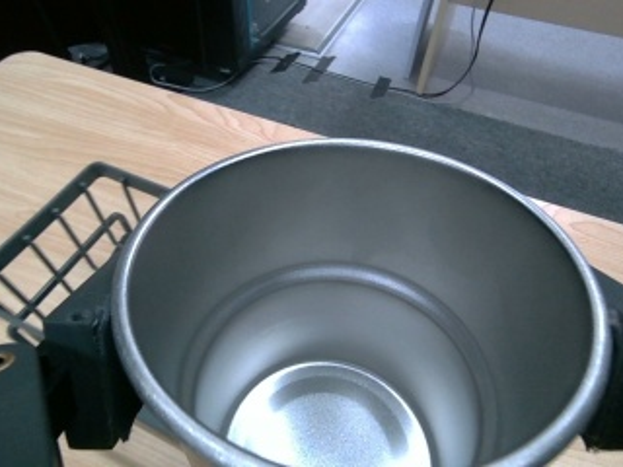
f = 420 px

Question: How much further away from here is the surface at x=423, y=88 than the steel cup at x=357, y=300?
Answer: My estimate is 139.7 centimetres.

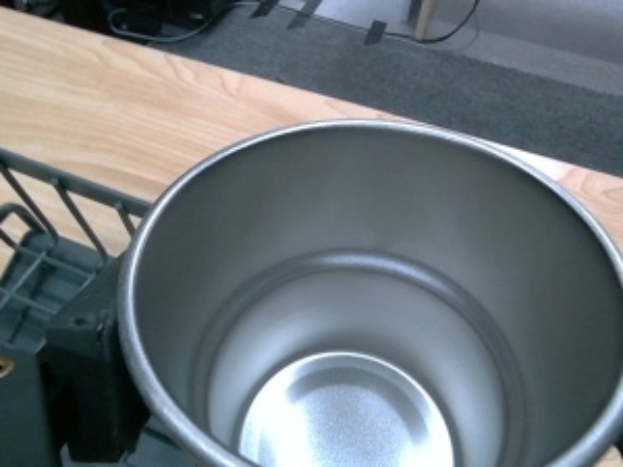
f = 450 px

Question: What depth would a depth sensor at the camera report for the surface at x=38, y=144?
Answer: 30.8 centimetres, roughly.

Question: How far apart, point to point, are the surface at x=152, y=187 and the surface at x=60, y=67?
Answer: About 15.1 centimetres apart.

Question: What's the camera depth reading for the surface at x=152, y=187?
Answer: I'd say 28.9 centimetres.

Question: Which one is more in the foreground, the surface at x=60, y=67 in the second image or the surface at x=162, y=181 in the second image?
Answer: The surface at x=162, y=181 in the second image.

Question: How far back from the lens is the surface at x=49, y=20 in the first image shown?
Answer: Maybe 128.1 centimetres.

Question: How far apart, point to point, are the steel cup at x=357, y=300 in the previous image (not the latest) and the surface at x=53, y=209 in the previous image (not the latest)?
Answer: The distance is about 17.4 centimetres.

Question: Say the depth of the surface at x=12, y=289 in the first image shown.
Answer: Approximately 20.1 centimetres.

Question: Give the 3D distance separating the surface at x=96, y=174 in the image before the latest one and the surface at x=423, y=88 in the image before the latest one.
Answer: About 146.4 centimetres, straight-line.

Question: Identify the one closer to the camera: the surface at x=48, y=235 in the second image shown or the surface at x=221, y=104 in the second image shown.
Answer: The surface at x=48, y=235 in the second image shown is closer.

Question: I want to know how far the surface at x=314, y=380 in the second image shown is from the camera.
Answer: Depth: 11.6 centimetres.

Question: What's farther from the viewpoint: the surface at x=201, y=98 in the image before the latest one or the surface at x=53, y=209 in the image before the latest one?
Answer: The surface at x=201, y=98 in the image before the latest one is the more distant one.

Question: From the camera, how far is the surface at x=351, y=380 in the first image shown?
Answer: 12.0 centimetres.

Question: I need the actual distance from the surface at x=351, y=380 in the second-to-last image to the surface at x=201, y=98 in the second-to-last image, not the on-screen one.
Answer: Around 149.7 centimetres.

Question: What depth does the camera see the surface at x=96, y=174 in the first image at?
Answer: Around 22.8 centimetres.

